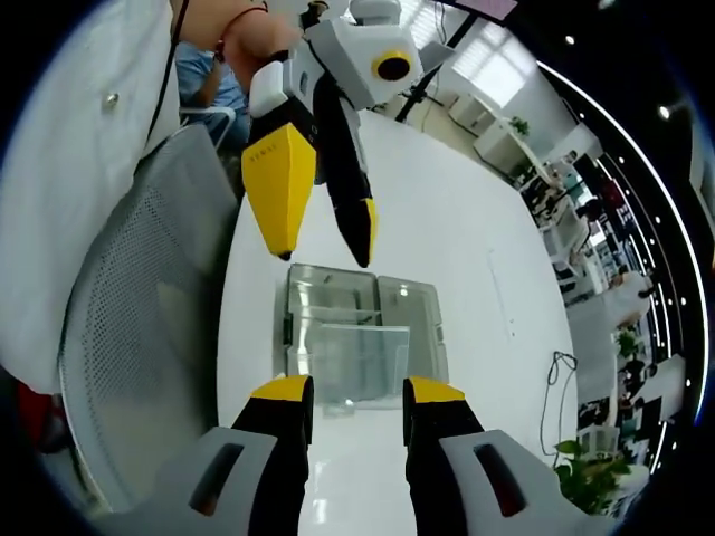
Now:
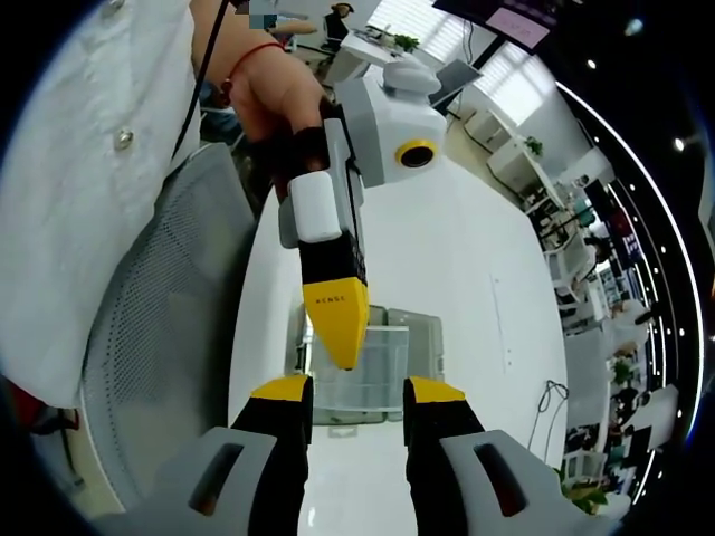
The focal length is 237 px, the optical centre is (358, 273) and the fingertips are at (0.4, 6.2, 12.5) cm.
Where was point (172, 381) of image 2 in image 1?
[157, 373]
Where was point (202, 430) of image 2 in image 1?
[200, 430]
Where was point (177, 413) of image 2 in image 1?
[165, 409]
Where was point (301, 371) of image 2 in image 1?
[289, 346]
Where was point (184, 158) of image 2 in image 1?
[165, 136]
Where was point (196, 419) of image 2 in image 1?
[185, 415]
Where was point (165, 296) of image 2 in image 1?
[149, 279]
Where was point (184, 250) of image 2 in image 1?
[168, 233]
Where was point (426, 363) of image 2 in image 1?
[424, 334]
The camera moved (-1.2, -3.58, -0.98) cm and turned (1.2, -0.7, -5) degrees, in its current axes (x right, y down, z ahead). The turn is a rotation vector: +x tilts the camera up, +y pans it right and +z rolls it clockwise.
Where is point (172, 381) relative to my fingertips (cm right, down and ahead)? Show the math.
In image 1: (157, 373)
Lens distortion: too large to triangulate
Depth by eye ≈ 16.8 cm
Right of the camera ≈ -19.0 cm
Down from the camera ≈ 11.1 cm
From the fingertips = (right, down, depth) − fingertips = (-19.0, 11.1, 16.8) − (0.4, 6.2, 12.5) = (-19.4, 4.9, 4.3) cm
Would closing now pinch that exact spot? no
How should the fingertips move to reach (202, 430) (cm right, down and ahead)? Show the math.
In image 1: (200, 430)
Lens distortion: too large to triangulate
Depth by eye ≈ 18.1 cm
Right of the camera ≈ -17.7 cm
Down from the camera ≈ 17.9 cm
From the fingertips = (right, down, depth) − fingertips = (-17.7, 17.9, 18.1) − (0.4, 6.2, 12.5) = (-18.1, 11.7, 5.6) cm
Would closing now pinch that exact spot? no
